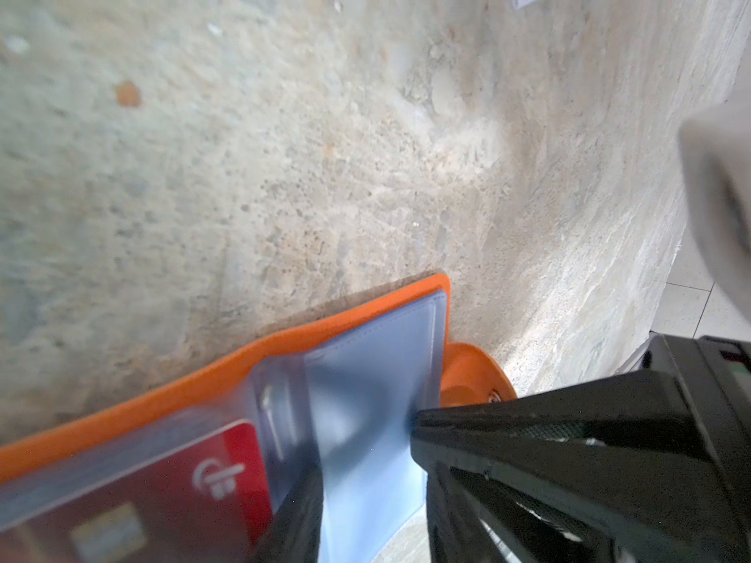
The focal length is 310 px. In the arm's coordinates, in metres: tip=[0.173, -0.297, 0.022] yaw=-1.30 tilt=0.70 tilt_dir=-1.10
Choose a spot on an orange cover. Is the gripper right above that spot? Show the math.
Orange cover: pixel (3, 464)
Going straight down, the gripper lands at: (350, 460)
Error right in the picture: about -0.067 m
Error up in the picture: about 0.039 m
Picture right, in the arm's axes = (cos(yaw), sin(yaw)) = (cos(-1.30), sin(-1.30)) = (0.267, -0.964)
Picture up, in the arm's axes = (-sin(yaw), cos(yaw)) = (0.964, 0.267)
Move = error right * picture right + error up * picture up = -0.067 * (0.267, -0.964) + 0.039 * (0.964, 0.267) = (0.020, 0.075) m
Target = tip + move = (0.173, -0.297) + (0.020, 0.075) = (0.193, -0.222) m
Length of the move = sqrt(0.020^2 + 0.075^2) = 0.078 m
Lined up (within 0.02 m)? 0.078 >= 0.02, so no
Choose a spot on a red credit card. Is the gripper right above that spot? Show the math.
Red credit card: pixel (178, 509)
Going straight down, the gripper lands at: (350, 460)
Error right in the picture: about -0.046 m
Error up in the picture: about 0.025 m (measured parallel to the ground, though from here the point appears below the landing spot)
Picture right, in the arm's axes = (cos(yaw), sin(yaw)) = (cos(-1.30), sin(-1.30)) = (0.267, -0.964)
Picture up, in the arm's axes = (-sin(yaw), cos(yaw)) = (0.964, 0.267)
Move = error right * picture right + error up * picture up = -0.046 * (0.267, -0.964) + 0.025 * (0.964, 0.267) = (0.012, 0.051) m
Target = tip + move = (0.173, -0.297) + (0.012, 0.051) = (0.185, -0.246) m
Length of the move = sqrt(0.012^2 + 0.051^2) = 0.052 m
Lined up (within 0.02 m)? 0.052 >= 0.02, so no
